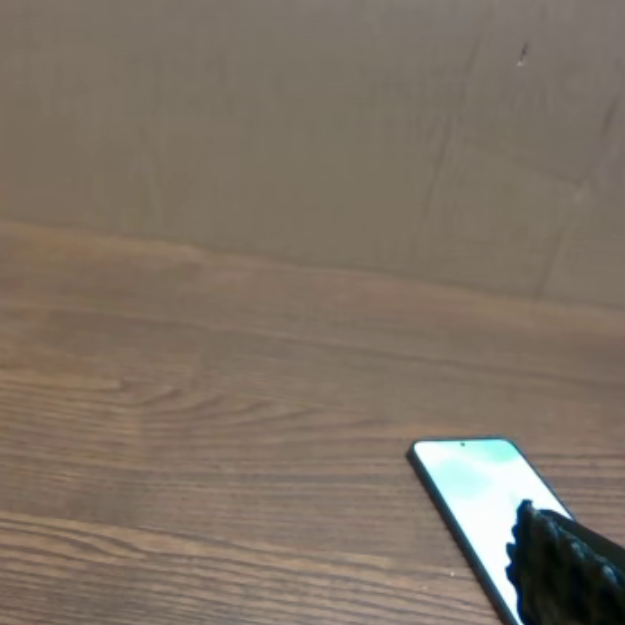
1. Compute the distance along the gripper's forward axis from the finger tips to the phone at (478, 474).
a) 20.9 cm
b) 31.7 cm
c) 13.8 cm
a
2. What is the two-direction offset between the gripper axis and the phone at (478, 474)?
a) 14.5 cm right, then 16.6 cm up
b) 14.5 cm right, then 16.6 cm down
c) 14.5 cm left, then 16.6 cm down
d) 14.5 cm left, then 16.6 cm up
b
